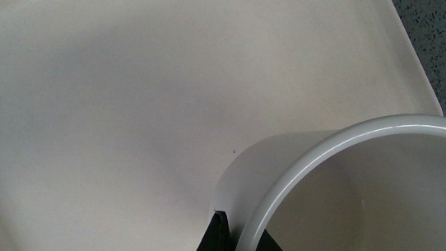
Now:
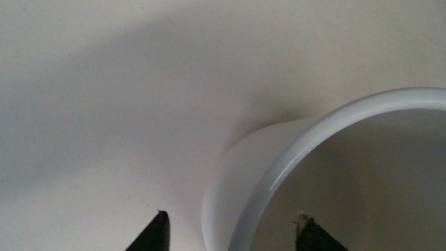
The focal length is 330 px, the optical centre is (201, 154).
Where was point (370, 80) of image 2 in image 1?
[294, 61]
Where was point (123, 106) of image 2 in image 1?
[115, 82]
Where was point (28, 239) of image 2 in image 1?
[48, 177]
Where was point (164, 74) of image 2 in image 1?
[144, 59]
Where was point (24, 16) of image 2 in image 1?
[45, 19]
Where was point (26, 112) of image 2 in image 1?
[47, 86]
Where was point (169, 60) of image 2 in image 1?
[147, 49]
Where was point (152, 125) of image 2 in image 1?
[136, 95]
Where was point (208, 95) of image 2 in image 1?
[176, 73]
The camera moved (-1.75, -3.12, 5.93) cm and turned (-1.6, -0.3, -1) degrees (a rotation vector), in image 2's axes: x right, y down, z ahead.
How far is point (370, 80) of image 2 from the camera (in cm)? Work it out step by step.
Match in image 1: (294, 61)
Lens distortion: small
Corrected for the turn = (294, 61) rotated by (1.6, 0.3, 1) degrees = (298, 52)
Disparity in x = 298 − 370 = -72 px
Pixels from centre = 298 − 201 = 97 px
Depth = (focal length × move right − pixels from centre × move ahead) ÷ disparity = (330 × (-1.75) − 97 × 5.93) ÷ (-72) = (-577.5 − 575.21) ÷ (-72) = -1152.71 ÷ (-72) = 16.0 cm
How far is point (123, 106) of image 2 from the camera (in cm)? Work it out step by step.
Match in image 1: (115, 82)
Lens distortion: small
Corrected for the turn = (115, 82) rotated by (1.6, 0.3, 1) degrees = (118, 71)
Disparity in y = 71 − 106 = -35 px
Pixels from centre = 71 − 154 = -83 px
Depth = (focal length × move down − pixels from centre × move ahead) ÷ disparity = (330 × (-3.12) − (-83) × 5.93) ÷ (-35) = (-1029.6 − (-492.19)) ÷ (-35) = -537.41 ÷ (-35) = 15.4 cm
